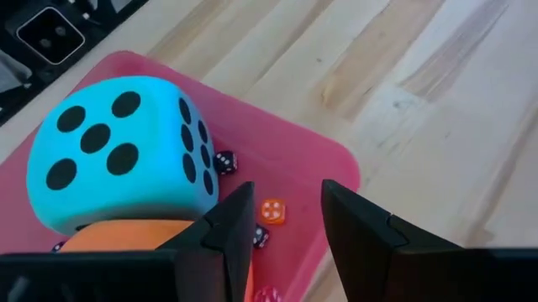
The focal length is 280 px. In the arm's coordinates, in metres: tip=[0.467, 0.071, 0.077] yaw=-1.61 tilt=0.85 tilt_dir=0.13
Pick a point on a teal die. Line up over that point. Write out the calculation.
Teal die: pixel (120, 163)
Spot straight below the gripper: (307, 234)
Error right in the image ≈ -0.083 m
Error up in the image ≈ 0.021 m
Image right, in the arm's axes = (cos(yaw), sin(yaw)) = (cos(-1.61), sin(-1.61)) = (-0.039, -0.999)
Image up, in the arm's axes = (-sin(yaw), cos(yaw)) = (0.999, -0.039)
Move = error right * image right + error up * image up = -0.083 * (-0.039, -0.999) + 0.021 * (0.999, -0.039) = (0.024, 0.082) m
New position = tip + move = (0.467, 0.071) + (0.024, 0.082) = (0.491, 0.153) m
Distance to move = sqrt(0.024^2 + 0.082^2) = 0.085 m
Lined up already (within 0.02 m)? 0.085 >= 0.02, so no
